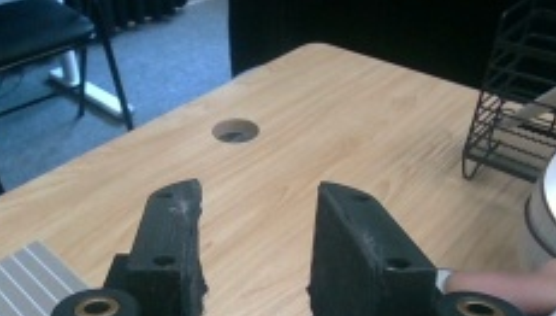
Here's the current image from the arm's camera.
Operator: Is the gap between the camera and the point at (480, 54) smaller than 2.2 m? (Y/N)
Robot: Y
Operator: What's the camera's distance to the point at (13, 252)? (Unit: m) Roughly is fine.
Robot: 0.4 m
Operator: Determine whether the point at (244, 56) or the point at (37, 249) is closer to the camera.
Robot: the point at (37, 249)
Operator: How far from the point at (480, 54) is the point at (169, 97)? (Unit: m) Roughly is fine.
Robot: 1.0 m
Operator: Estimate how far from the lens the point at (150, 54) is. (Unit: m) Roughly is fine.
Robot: 2.2 m
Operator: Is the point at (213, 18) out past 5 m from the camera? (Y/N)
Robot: N
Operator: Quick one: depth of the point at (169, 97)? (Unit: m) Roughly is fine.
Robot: 1.9 m
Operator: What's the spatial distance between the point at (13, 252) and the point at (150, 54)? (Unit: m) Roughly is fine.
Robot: 1.9 m
